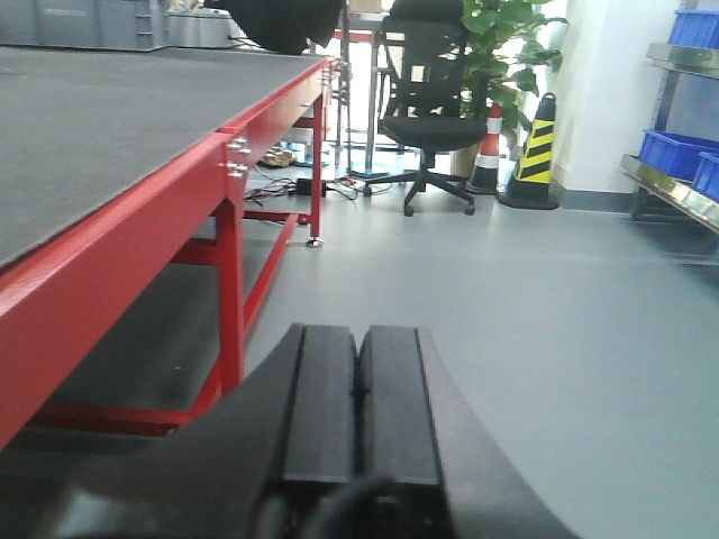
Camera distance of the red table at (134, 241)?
around 1.8 feet
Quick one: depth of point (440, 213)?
around 9.8 feet
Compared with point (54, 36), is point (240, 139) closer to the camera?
yep
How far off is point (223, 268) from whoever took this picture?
around 3.3 feet
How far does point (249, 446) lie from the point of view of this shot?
around 0.3 feet
